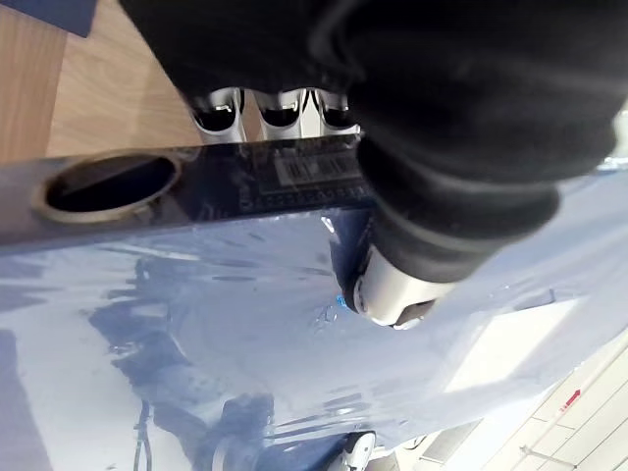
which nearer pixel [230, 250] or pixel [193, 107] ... Pixel [230, 250].
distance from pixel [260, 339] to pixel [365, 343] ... 4 centimetres.
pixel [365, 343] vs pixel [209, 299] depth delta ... 4 centimetres.
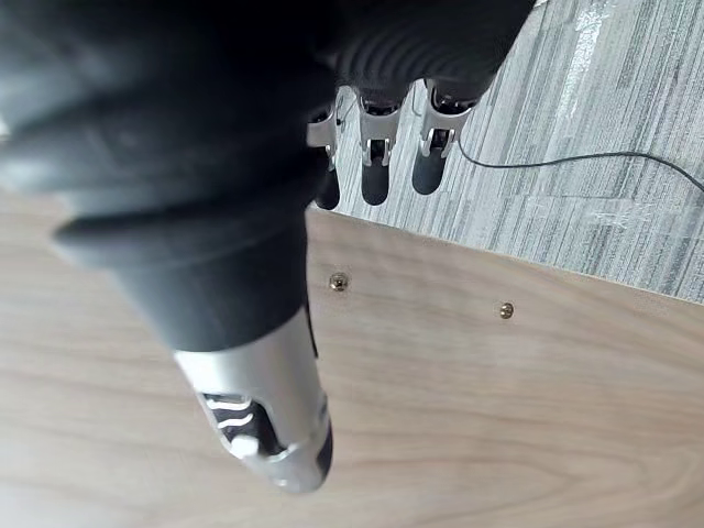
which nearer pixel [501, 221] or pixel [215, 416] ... Pixel [215, 416].
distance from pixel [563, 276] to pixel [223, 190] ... 21 centimetres.
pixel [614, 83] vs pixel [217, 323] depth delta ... 72 centimetres.
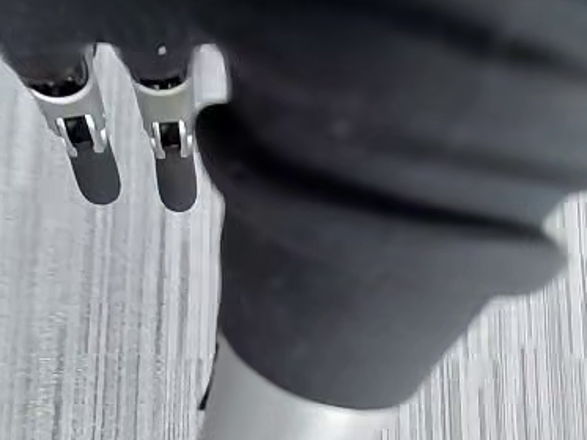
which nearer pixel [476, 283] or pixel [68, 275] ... Pixel [476, 283].
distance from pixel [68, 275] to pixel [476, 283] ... 61 centimetres.
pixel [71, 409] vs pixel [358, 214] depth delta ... 49 centimetres.
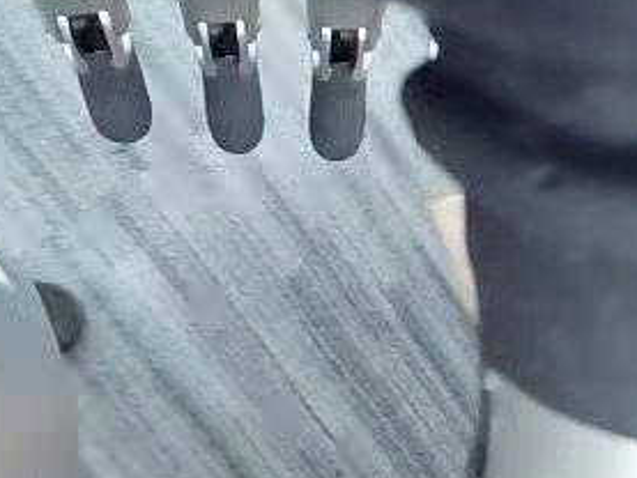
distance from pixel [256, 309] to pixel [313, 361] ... 8 centimetres.
